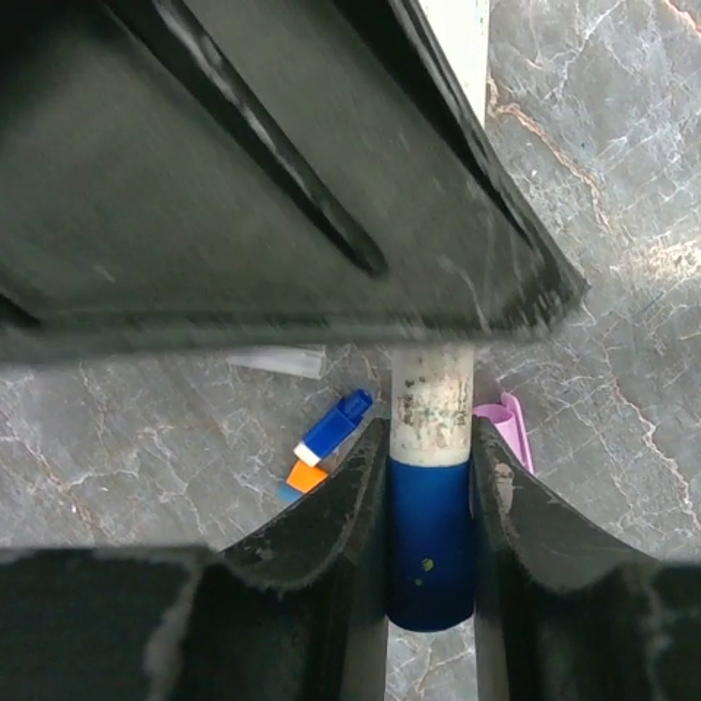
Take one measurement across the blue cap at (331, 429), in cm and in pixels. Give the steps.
True size ≈ 3.4 cm
Edge pixels: (311, 451), (367, 394)
Size in the image = √((367 - 311)² + (451 - 394)²) = 80 px
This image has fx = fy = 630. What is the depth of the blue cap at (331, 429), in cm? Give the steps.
Distance = focal length · true size / size in the image = 630 · 3.4 / 80 = 26.8 cm
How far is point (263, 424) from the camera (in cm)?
27.8
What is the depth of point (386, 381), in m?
0.27
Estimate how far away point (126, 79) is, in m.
0.07
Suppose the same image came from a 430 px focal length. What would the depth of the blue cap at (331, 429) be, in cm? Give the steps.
Distance = focal length · true size / size in the image = 430 · 3.4 / 80 = 18.3 cm
